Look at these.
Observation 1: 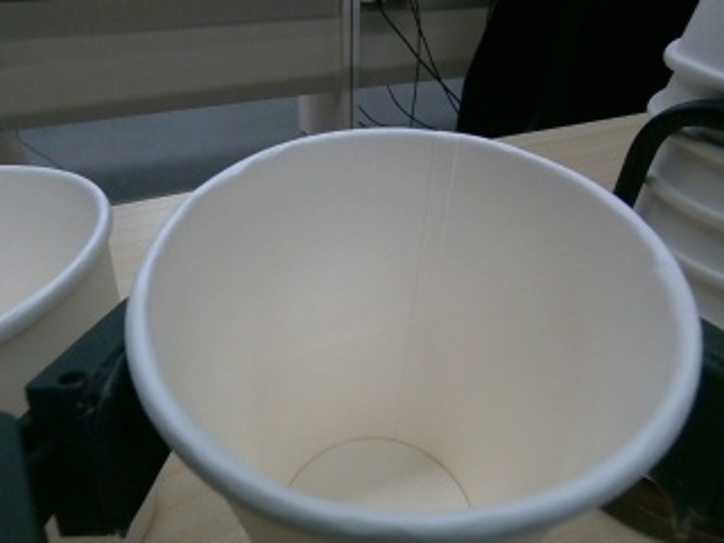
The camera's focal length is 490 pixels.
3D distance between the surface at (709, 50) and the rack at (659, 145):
23mm.
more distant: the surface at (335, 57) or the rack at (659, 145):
The surface at (335, 57).
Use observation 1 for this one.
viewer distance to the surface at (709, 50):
119mm.
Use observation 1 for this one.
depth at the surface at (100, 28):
1287mm.
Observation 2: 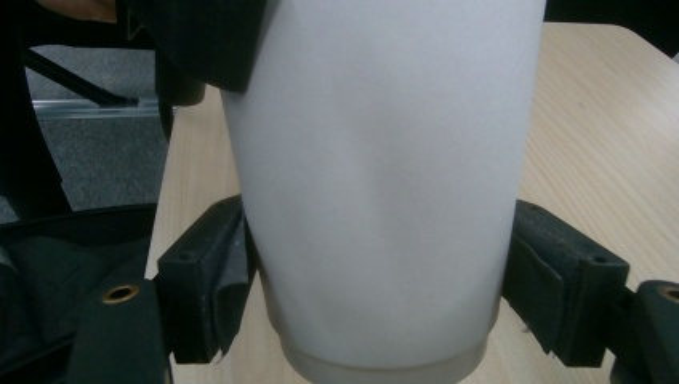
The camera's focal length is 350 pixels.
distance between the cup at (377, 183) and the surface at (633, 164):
346mm.
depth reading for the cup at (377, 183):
59mm.
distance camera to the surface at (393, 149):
57mm.
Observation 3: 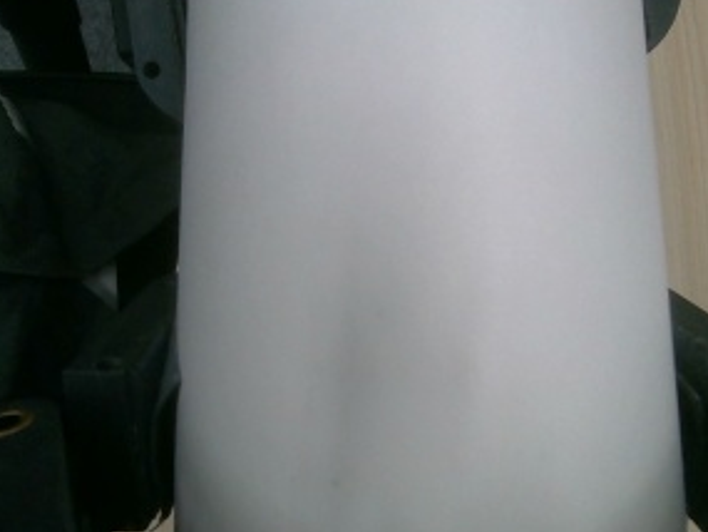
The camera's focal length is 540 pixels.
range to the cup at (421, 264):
52mm.
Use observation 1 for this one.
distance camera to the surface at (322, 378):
142mm.
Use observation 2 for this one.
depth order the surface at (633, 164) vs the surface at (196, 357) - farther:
The surface at (633, 164).
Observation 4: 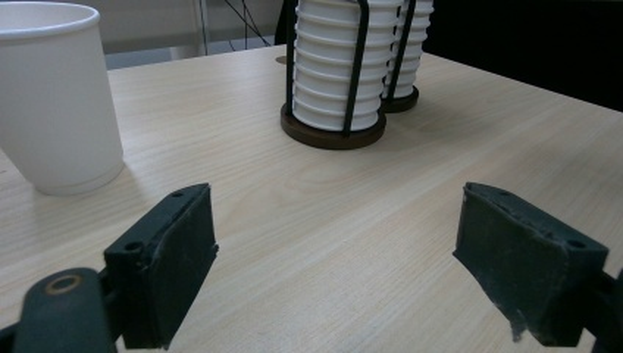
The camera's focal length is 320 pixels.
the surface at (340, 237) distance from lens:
206mm.
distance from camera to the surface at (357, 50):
242mm.
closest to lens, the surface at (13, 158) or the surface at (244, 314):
The surface at (244, 314).
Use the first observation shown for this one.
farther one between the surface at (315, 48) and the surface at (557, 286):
The surface at (315, 48).
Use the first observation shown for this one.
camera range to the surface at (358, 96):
1692mm.
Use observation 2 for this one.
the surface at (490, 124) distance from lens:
60mm.
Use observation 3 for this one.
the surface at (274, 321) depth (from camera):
55mm.
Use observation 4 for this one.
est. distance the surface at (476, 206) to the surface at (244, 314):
122mm.
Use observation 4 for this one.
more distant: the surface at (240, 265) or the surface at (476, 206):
The surface at (240, 265).
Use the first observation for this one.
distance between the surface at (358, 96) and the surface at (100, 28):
799mm.
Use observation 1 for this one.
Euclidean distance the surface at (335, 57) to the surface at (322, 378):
1624mm.
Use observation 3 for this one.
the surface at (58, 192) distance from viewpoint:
305mm.
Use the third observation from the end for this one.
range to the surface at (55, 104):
1152mm.
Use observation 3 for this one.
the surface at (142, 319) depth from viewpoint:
74mm.
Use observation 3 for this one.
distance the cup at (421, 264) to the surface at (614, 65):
35mm.
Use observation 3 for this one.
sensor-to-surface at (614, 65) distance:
62mm.
